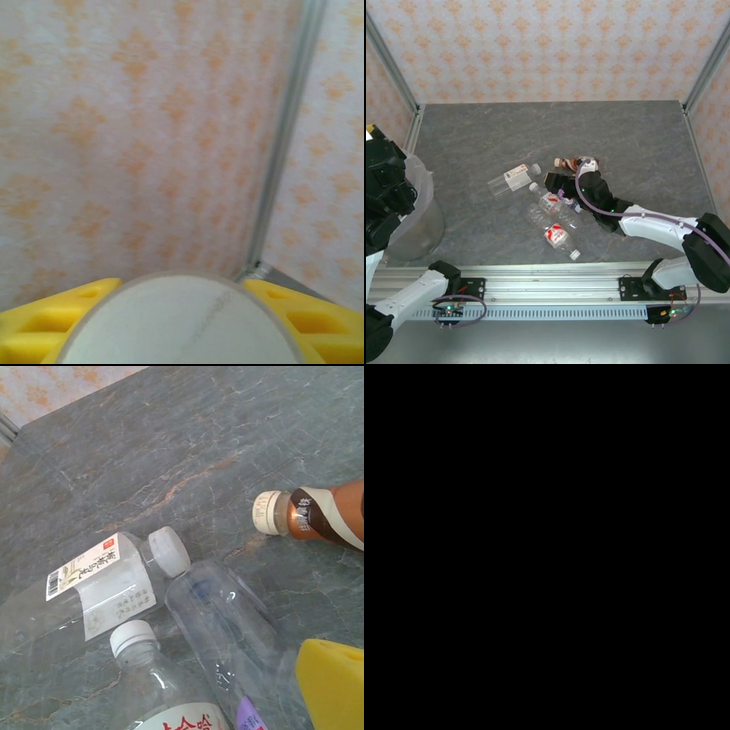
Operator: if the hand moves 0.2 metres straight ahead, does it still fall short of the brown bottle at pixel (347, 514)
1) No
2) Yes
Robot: 1) No
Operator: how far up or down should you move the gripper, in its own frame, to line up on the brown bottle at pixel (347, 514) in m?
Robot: up: 0.001 metres
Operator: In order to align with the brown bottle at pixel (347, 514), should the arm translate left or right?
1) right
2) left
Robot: 1) right
